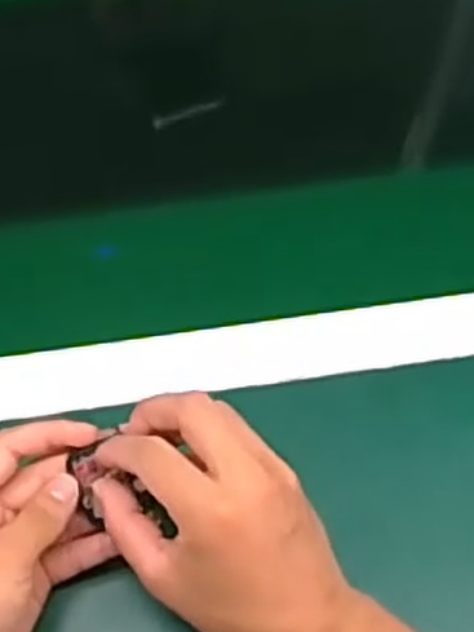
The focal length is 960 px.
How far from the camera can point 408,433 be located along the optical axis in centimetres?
53.0

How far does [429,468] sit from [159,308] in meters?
0.22

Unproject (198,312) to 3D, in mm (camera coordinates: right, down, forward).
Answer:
(-27, -2, 659)

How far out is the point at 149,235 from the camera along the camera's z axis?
0.64 metres

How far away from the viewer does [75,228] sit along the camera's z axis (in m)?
0.63

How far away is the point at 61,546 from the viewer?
18.15 inches

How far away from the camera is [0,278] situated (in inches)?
23.61

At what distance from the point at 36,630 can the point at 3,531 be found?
6.9cm

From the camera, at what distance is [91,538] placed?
0.47m

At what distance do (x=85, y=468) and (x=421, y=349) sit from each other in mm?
219

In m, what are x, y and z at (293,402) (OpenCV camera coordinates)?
(0.031, 0.049, 0.538)

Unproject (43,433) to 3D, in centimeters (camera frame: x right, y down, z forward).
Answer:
(-9.2, 5.5, 44.6)

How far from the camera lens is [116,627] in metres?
0.47

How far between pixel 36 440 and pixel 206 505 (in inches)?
3.93

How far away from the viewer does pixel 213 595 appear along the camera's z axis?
0.40 m

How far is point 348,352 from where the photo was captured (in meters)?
0.58
